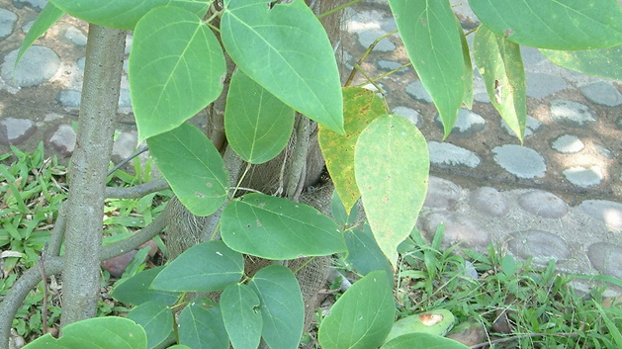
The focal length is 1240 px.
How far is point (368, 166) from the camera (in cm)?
74.5
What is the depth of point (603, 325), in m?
1.36
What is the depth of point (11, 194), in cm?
141.7
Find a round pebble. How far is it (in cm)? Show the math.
Position in the image: (538, 245)
Opposite edges: (506, 241), (568, 250)
Size in the image = sqrt((568 - 506)^2 + (250 - 241)^2) = 63 px
Actual size: about 7.4 cm
Distance from the camera = focal length * actual size / size in the image = 1240 * 7.4 / 63 = 145.7 cm
